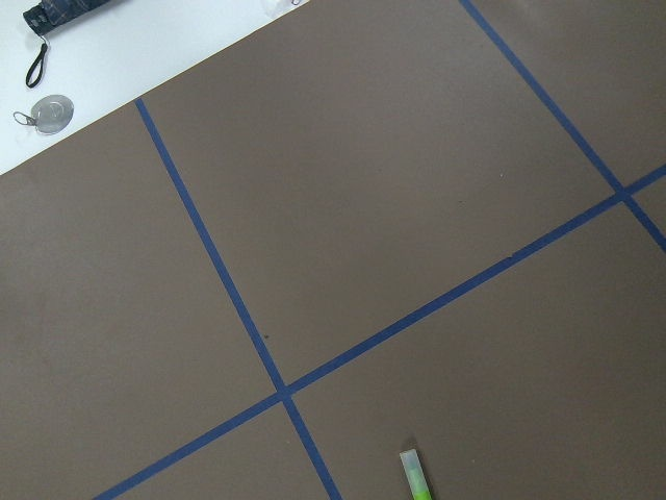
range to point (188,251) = 54cm
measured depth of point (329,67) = 57cm
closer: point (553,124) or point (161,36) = point (553,124)
